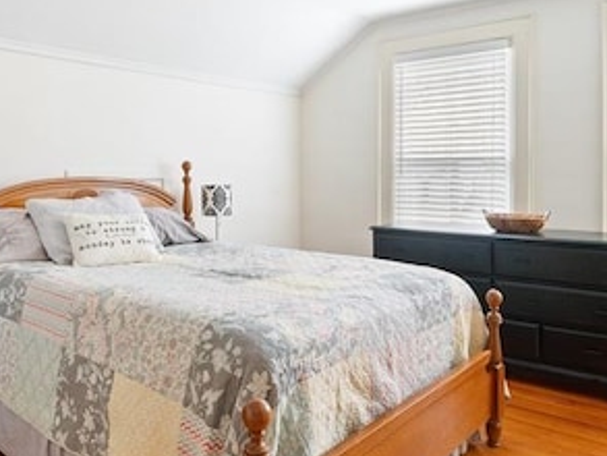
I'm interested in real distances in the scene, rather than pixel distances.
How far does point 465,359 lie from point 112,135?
2492 millimetres

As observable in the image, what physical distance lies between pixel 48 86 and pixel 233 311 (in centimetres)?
226

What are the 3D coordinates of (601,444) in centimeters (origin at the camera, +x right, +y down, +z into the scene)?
(134, 96, 279)

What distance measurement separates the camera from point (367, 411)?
192 centimetres

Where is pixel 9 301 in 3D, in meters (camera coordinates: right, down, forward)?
(-1.25, 0.30, 2.47)

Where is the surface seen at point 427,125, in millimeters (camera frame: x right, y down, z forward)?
(934, -792, 4461)

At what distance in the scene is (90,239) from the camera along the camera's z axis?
2781 millimetres

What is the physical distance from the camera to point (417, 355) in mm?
2220

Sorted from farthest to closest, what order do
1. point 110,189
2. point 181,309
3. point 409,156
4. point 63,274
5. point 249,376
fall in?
point 409,156, point 110,189, point 63,274, point 181,309, point 249,376

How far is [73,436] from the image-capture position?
81.2 inches

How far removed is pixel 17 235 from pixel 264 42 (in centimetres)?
227

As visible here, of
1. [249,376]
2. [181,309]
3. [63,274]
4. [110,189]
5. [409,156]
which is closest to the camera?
[249,376]

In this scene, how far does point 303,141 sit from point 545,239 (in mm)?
2388

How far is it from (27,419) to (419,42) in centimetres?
357

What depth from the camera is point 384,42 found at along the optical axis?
4.57m

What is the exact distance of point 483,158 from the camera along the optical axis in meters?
4.21

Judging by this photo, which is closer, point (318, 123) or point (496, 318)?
point (496, 318)

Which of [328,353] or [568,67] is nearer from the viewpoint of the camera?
[328,353]

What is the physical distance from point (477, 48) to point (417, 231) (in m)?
1.41

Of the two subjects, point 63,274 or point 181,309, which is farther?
point 63,274

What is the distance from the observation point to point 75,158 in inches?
137

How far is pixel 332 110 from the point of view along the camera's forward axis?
4963 mm

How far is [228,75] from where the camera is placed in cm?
439
